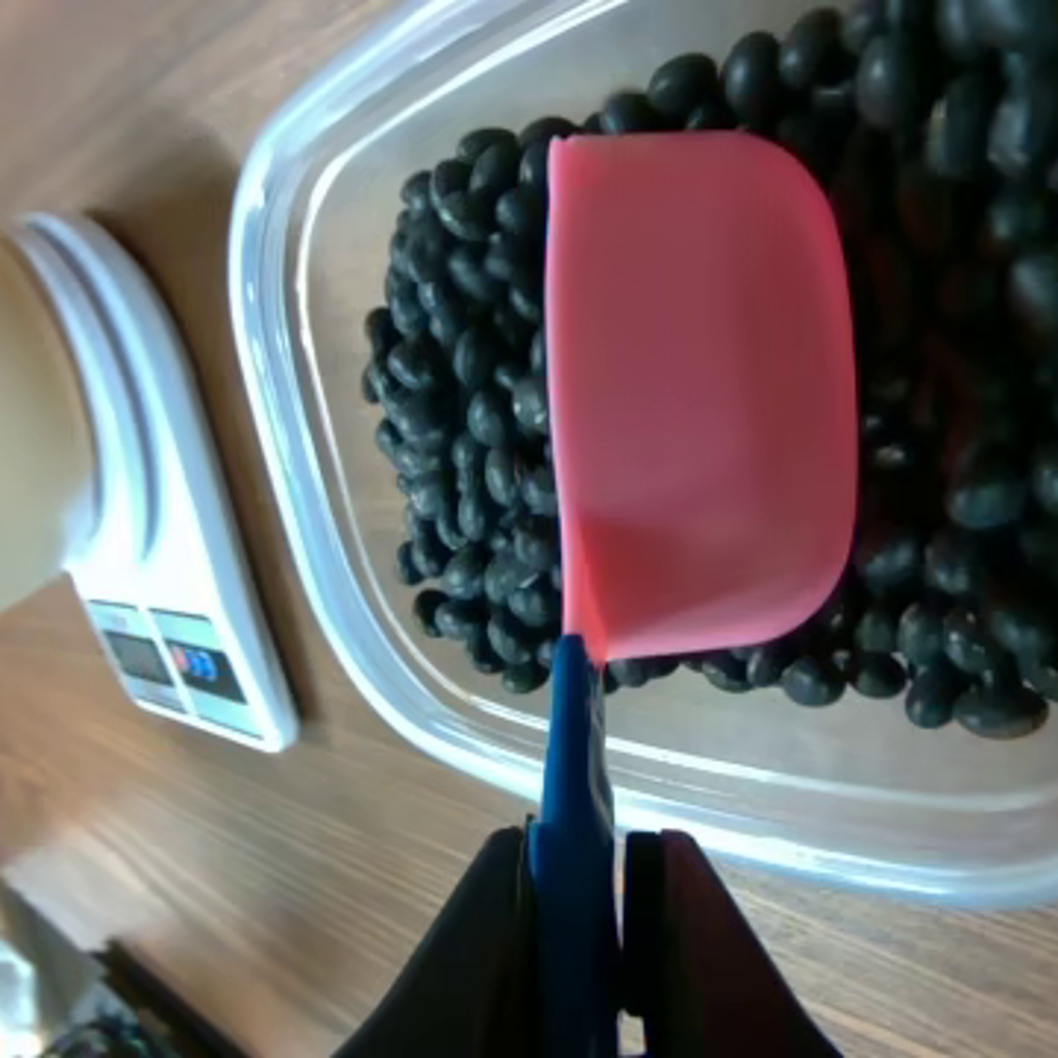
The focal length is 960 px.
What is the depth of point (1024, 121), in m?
0.099
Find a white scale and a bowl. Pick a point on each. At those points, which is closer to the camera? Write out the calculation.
White scale: at (160, 574), depth ≈ 37.4 cm
Bowl: at (865, 803), depth ≈ 12.2 cm
Compare the depths: 12.2 < 37.4
Closer to the camera: bowl
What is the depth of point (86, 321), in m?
0.328
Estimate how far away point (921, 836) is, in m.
0.112
